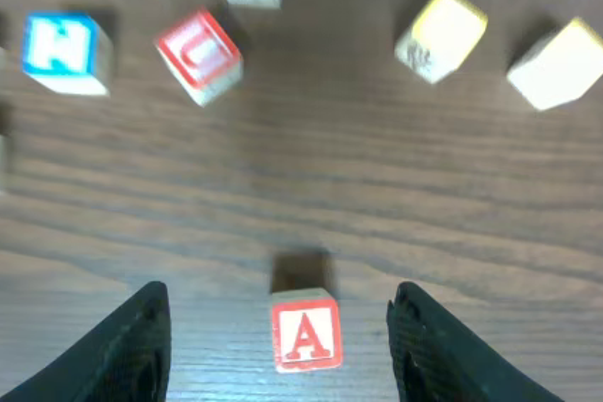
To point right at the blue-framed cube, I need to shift 10.0 centimeters left and 1.9 centimeters up.
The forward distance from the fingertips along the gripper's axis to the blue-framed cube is 14.4 centimeters.
